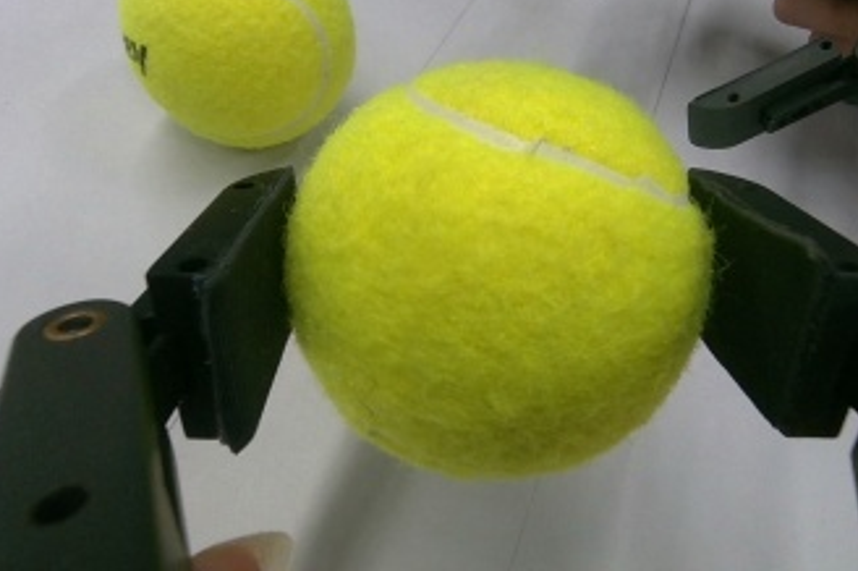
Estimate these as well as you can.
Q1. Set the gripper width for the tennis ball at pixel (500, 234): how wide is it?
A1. Something like 6.7 centimeters.

